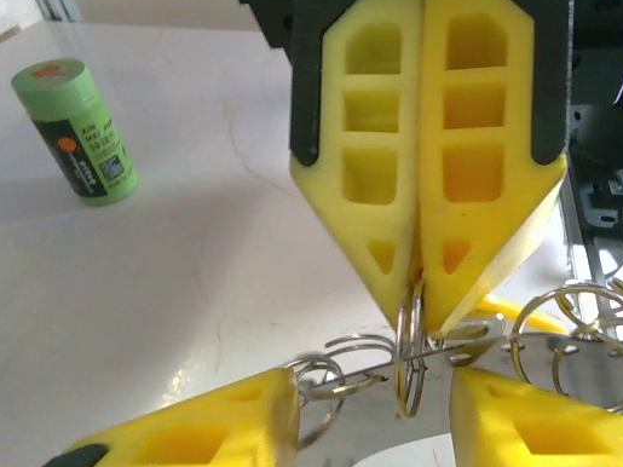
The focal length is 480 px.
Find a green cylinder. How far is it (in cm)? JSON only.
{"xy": [59, 96], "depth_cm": 32.6}
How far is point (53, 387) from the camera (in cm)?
27.8
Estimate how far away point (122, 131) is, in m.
0.472
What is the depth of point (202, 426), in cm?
7.2
